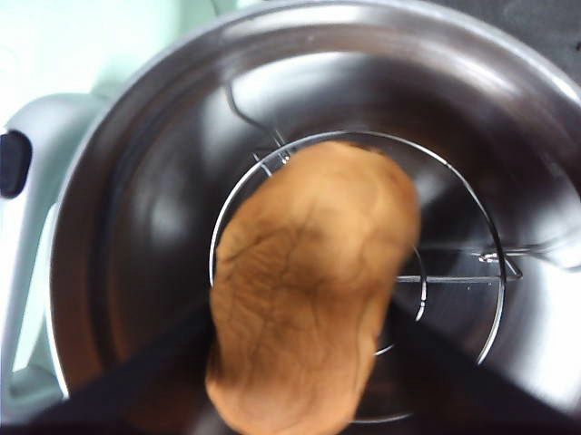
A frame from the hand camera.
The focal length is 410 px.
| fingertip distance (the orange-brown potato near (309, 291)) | 29 mm |
